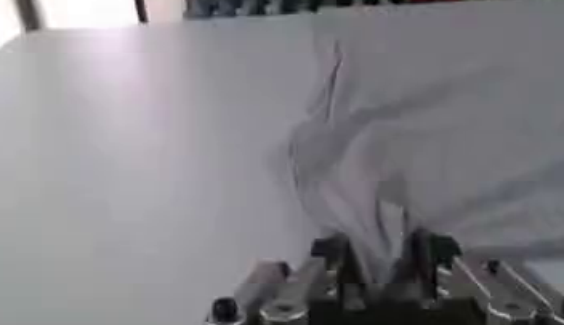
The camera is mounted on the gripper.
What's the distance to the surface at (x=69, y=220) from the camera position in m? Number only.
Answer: 0.262
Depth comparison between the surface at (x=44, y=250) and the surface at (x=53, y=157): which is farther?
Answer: surface at (x=53, y=157)
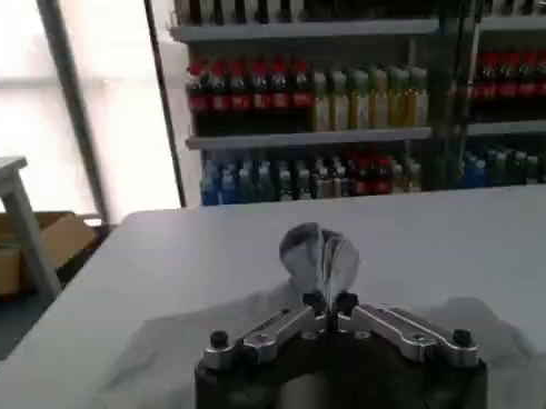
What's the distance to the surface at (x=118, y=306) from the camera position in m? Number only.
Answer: 0.396
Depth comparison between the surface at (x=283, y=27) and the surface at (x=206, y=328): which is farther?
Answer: surface at (x=283, y=27)
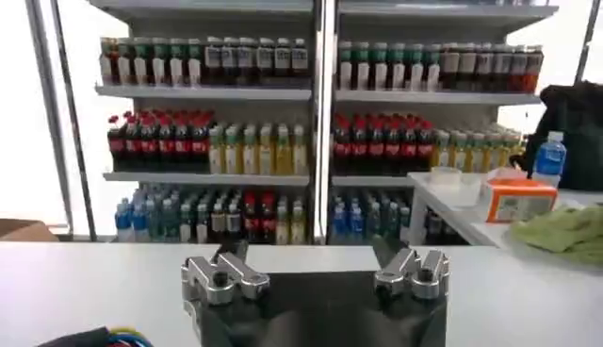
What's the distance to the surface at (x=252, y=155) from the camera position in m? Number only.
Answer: 1.339
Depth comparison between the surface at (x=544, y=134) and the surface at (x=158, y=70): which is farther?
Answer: surface at (x=158, y=70)
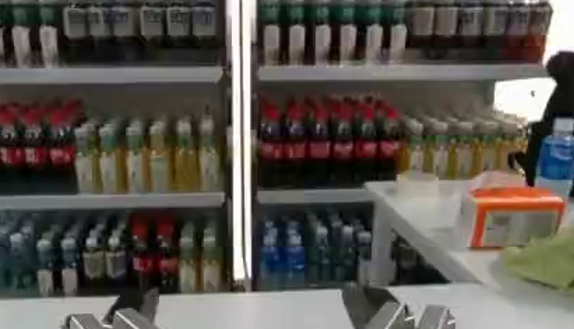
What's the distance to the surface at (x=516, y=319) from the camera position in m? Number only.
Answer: 0.598
